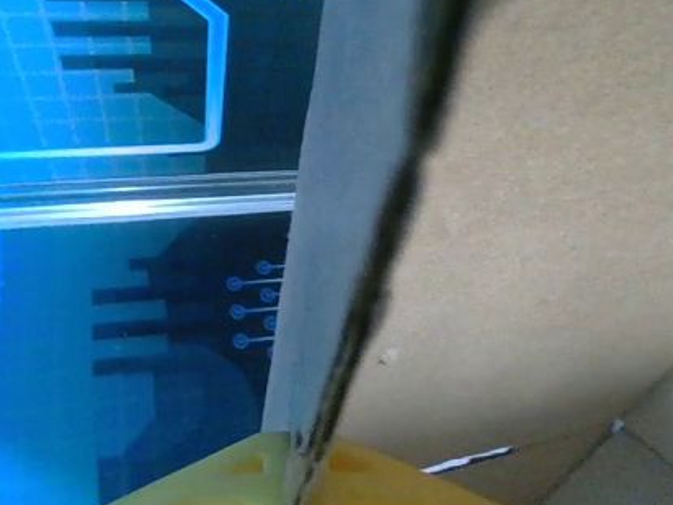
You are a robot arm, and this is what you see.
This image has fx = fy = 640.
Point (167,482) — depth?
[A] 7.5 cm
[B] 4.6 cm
A
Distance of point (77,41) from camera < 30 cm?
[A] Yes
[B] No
B
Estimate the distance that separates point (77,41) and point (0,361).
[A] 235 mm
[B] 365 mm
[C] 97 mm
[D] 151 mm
B
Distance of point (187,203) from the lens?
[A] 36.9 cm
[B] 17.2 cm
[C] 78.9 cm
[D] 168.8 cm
C
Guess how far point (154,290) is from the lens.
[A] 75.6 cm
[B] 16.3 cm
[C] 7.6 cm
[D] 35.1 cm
A
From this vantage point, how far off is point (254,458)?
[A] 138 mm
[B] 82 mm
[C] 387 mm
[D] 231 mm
B
